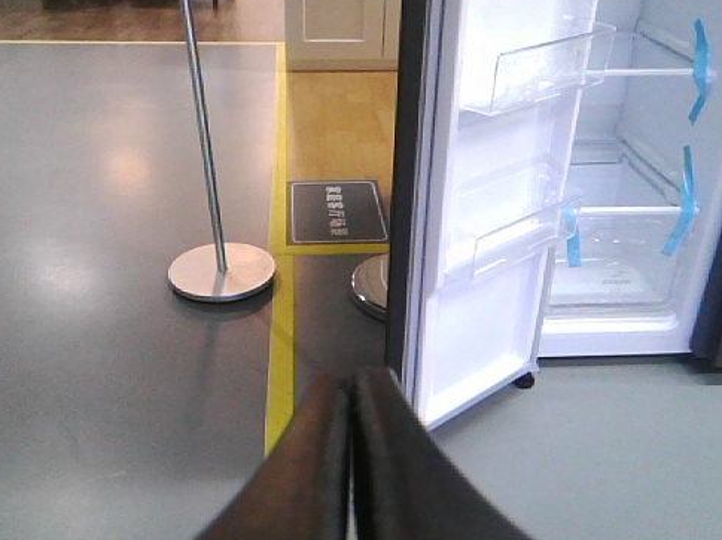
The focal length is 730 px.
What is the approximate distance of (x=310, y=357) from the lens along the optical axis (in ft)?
5.246

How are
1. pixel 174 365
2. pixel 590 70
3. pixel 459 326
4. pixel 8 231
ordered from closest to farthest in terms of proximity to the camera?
pixel 590 70 → pixel 459 326 → pixel 174 365 → pixel 8 231

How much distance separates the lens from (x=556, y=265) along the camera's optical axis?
151.8 cm

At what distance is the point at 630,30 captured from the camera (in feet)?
5.543

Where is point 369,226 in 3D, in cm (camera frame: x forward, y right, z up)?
(214.3, 2.6, 12.6)

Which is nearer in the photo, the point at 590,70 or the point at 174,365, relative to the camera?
the point at 590,70

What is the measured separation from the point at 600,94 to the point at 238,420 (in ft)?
3.693

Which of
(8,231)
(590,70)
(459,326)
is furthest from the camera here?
(8,231)

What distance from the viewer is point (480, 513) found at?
0.257 ft

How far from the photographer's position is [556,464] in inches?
53.02

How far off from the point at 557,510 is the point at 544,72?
2.362 ft

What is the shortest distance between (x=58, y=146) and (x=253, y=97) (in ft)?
2.923

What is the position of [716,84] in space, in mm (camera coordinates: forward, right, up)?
(1407, 676, 355)

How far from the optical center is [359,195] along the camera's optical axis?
91.77 inches

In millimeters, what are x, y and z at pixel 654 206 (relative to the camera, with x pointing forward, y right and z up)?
(1634, 645, 142)

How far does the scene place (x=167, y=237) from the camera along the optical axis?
2.063 meters

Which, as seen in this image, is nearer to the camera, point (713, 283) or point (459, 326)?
point (459, 326)

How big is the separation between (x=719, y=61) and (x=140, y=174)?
1764 millimetres

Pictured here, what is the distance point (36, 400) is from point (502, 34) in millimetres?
1117

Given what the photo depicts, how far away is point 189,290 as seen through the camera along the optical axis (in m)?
1.773

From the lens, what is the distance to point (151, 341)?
5.395 ft

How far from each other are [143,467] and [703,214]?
1169 mm

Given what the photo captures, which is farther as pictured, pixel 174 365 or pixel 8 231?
pixel 8 231
